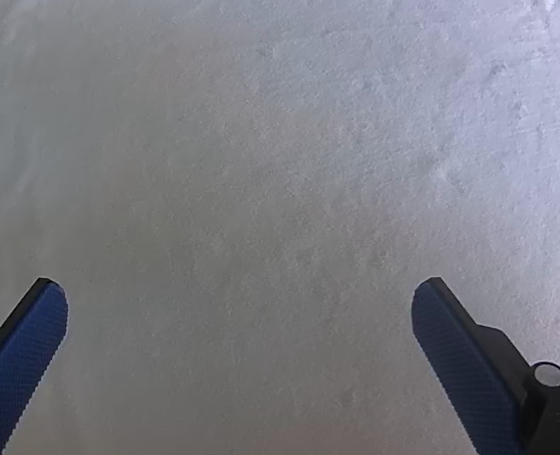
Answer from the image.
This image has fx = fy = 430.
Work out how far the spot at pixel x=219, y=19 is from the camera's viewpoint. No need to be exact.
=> 8 inches
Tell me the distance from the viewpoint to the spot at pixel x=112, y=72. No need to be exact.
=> 8 inches
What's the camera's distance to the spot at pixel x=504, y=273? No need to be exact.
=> 7 inches
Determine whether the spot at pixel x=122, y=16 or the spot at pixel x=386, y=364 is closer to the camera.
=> the spot at pixel x=386, y=364
